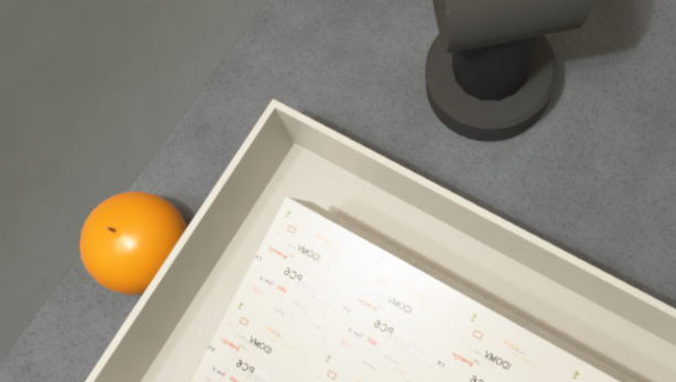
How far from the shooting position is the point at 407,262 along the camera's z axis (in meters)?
0.444

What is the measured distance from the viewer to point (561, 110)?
0.565 meters

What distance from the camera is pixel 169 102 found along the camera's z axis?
1.173 m

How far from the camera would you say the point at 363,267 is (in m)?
0.444

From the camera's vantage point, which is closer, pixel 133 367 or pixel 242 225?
pixel 133 367

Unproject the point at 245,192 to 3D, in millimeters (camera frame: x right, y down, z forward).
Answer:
(-72, 1, 547)

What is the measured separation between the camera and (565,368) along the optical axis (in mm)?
405

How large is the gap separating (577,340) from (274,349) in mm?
228

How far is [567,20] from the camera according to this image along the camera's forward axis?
417 millimetres

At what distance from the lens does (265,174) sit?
1.855ft

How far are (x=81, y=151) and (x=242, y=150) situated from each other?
61.5 centimetres

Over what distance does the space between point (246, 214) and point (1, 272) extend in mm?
624

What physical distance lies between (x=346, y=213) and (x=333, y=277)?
11.9cm

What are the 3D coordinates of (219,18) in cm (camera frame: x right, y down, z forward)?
(-19.8, -28.9, 117.2)

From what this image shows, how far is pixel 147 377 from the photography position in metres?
0.544
